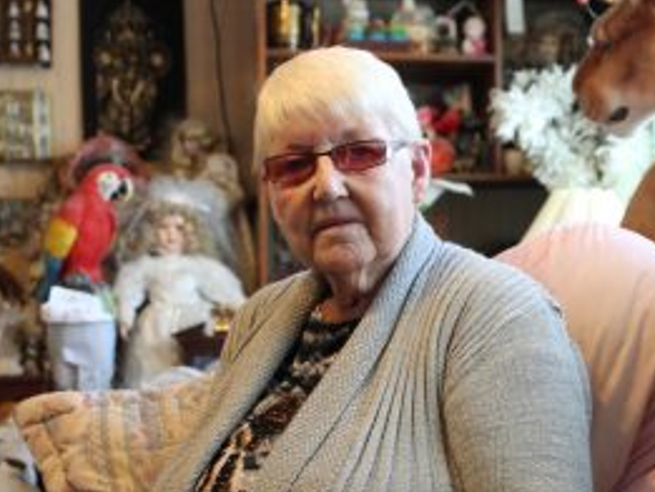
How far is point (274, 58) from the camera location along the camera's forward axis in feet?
10.7

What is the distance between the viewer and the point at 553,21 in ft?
11.2

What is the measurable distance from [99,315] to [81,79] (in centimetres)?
95

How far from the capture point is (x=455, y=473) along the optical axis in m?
1.10

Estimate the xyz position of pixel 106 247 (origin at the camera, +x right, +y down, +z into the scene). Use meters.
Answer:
(-0.61, 0.01, 3.07)

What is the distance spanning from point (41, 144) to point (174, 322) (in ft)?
2.86

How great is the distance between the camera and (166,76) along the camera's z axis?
11.5ft

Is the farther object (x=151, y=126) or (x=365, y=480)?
(x=151, y=126)

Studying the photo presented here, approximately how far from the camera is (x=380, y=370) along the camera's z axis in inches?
46.9

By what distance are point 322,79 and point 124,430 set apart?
0.66 meters

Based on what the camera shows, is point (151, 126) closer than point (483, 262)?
No

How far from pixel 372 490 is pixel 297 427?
0.44ft

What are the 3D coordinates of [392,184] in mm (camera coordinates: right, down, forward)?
(80, -73, 1290)

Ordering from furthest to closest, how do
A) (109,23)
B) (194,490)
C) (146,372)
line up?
1. (109,23)
2. (146,372)
3. (194,490)

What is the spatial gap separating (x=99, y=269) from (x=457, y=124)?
1.15 m

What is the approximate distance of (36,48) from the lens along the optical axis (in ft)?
11.4

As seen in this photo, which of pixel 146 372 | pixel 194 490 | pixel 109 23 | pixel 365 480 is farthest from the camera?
pixel 109 23

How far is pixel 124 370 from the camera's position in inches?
119

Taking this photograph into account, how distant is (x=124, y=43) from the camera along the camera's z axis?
3520mm

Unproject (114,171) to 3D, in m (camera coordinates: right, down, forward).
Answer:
(-0.60, -0.20, 3.14)

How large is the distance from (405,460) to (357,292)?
0.95 feet

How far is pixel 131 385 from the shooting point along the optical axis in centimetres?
296

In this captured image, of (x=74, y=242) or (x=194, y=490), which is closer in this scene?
(x=194, y=490)
